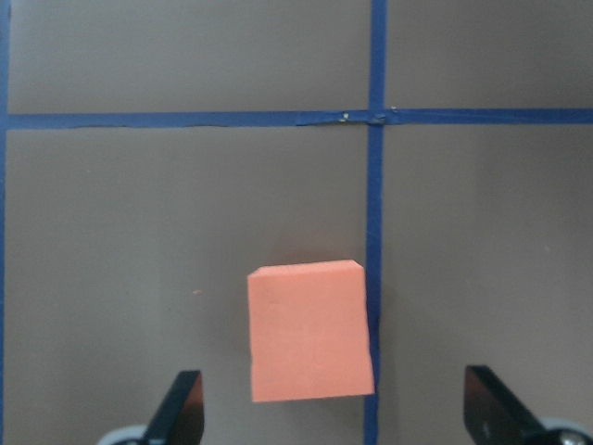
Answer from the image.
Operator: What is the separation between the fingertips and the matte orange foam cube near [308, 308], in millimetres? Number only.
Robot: 55
